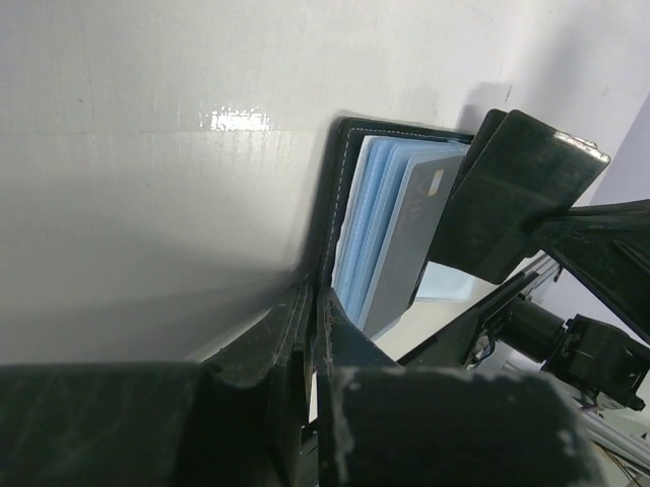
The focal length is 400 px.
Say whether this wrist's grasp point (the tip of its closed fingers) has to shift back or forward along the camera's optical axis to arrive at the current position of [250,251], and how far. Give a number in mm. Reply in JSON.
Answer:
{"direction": "back", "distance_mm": 23}

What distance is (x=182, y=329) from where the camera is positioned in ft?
0.397

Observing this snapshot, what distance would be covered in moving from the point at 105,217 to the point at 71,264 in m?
0.013

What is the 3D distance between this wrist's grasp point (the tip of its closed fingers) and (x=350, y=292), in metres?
0.017

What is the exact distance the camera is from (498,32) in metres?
0.176

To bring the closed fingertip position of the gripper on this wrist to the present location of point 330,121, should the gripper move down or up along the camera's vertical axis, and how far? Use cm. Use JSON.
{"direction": "up", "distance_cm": 5.6}

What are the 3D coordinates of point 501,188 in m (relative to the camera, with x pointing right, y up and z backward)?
(0.083, 0.029, -0.191)

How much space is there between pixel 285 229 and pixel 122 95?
6.6 centimetres

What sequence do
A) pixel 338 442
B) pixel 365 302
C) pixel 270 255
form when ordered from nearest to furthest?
1. pixel 338 442
2. pixel 270 255
3. pixel 365 302

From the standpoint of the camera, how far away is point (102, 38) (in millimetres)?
73

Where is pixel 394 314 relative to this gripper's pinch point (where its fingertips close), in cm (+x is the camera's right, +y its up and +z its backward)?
(3.6, -1.6, -4.5)

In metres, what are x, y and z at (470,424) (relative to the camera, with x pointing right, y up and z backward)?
(0.011, -0.014, -0.031)

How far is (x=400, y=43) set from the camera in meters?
0.133

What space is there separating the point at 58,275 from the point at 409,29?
12.7 centimetres

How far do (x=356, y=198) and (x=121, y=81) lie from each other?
0.083m

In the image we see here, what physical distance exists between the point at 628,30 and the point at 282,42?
367 mm

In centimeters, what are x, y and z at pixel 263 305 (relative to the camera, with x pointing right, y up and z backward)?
(-2.4, -2.1, -14.5)

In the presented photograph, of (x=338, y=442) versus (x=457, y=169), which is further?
(x=457, y=169)

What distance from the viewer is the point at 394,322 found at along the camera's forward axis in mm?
200

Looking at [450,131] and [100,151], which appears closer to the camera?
[100,151]

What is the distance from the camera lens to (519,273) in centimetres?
50.4

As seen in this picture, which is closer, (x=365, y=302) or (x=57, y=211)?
(x=57, y=211)

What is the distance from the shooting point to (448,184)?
6.91 inches

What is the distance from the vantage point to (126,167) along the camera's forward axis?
0.285ft

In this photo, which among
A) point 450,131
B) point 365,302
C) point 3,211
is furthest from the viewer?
point 450,131

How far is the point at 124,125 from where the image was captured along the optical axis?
8.3 cm

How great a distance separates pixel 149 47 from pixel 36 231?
0.144ft
